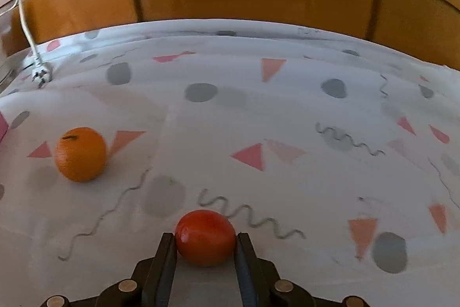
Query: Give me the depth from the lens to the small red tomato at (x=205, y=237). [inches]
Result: around 4.3 inches
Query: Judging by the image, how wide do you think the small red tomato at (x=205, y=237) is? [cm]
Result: around 2.9 centimetres
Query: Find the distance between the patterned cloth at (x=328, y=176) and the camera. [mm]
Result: around 156 millimetres
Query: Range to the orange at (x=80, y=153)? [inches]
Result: around 5.7 inches
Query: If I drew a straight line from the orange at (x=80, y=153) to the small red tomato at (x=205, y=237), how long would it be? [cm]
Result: around 9.8 centimetres
